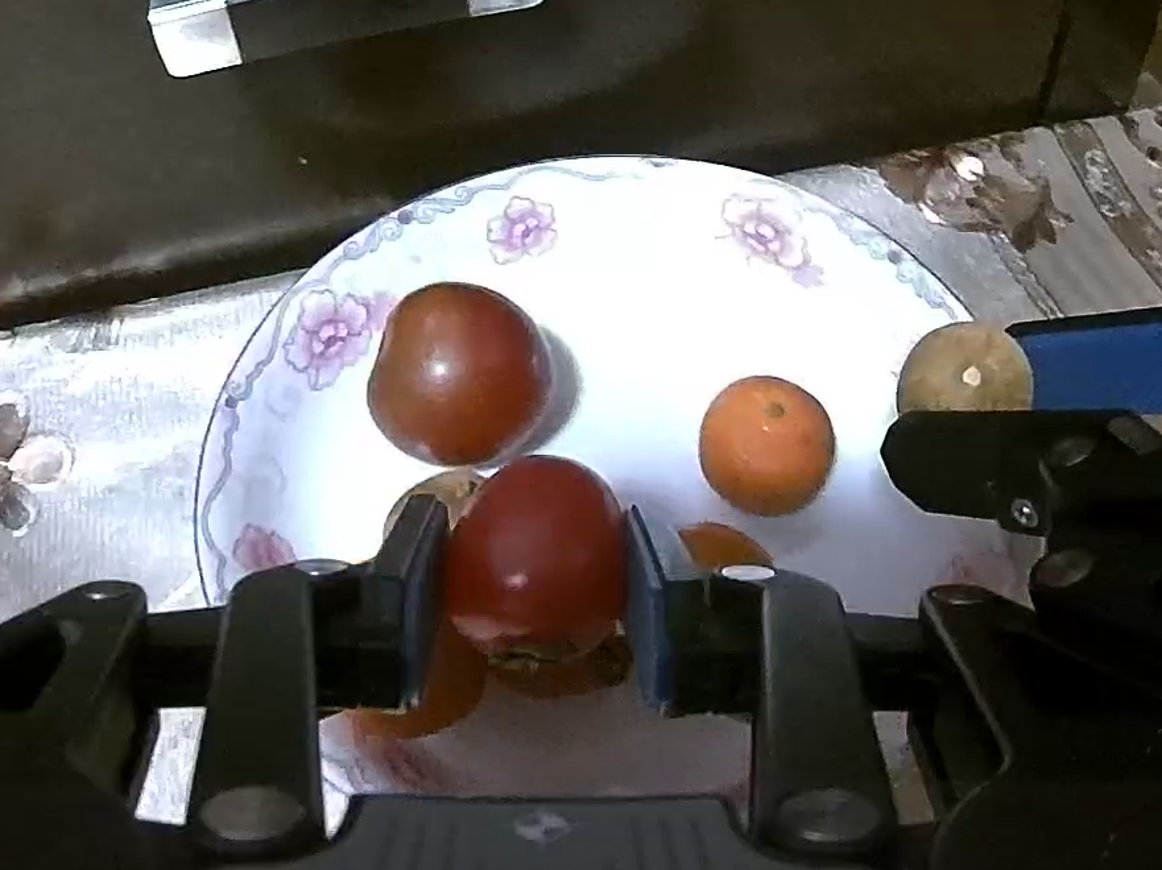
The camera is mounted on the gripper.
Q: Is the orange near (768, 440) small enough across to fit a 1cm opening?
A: no
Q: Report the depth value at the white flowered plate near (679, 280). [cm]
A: about 26cm
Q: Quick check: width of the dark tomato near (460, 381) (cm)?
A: about 4cm
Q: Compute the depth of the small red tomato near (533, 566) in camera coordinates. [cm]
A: about 14cm
